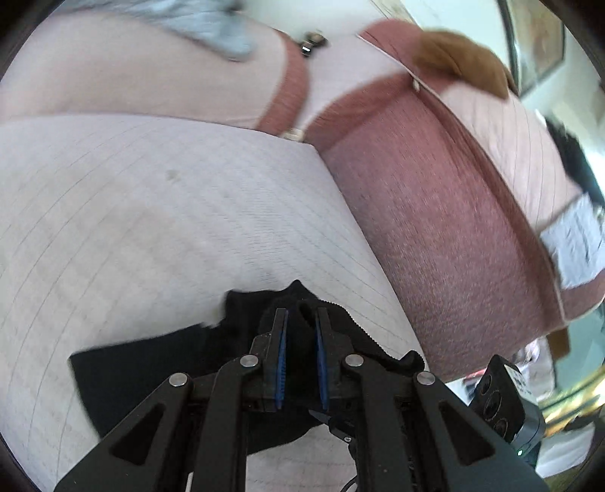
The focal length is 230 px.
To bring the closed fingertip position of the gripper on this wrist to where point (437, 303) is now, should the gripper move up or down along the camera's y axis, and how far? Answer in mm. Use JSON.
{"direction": "down", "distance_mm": 78}

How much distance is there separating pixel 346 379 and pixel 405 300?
0.487 metres

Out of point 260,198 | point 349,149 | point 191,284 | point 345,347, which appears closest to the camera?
point 345,347

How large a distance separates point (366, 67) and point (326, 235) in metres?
0.466

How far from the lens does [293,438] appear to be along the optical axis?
0.602 feet

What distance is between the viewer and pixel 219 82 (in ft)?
1.062

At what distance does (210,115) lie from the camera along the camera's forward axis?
0.375 metres

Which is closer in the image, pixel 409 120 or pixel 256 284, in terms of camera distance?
pixel 256 284

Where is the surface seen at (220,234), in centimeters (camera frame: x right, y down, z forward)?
(-9.8, -2.3, 27.1)

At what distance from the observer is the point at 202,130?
0.350 metres

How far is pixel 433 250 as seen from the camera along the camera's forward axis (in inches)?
18.17

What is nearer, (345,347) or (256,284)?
(345,347)

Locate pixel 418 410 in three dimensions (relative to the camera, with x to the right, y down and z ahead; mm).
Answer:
(37, 49, 54)

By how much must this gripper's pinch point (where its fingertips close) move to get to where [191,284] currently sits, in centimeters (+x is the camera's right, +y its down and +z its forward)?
(-11.2, -0.3, 9.0)

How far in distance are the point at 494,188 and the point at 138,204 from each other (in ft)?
2.042

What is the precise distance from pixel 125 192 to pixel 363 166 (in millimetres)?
542

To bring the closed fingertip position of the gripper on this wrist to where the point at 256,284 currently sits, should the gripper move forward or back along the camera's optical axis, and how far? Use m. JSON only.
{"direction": "forward", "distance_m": 0.141}

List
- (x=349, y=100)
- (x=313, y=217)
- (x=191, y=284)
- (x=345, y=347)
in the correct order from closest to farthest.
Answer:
(x=345, y=347)
(x=191, y=284)
(x=313, y=217)
(x=349, y=100)

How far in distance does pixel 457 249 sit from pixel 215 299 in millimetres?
481

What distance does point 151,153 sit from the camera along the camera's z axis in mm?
256

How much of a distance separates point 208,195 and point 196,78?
24.0 cm

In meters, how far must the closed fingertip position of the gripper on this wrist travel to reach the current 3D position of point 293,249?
0.214

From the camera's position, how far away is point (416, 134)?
478 millimetres

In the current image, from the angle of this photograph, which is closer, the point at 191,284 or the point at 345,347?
the point at 345,347

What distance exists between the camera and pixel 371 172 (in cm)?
55.5

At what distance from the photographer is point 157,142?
27.1cm

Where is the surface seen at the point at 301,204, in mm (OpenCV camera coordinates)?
(2, -89, 410)
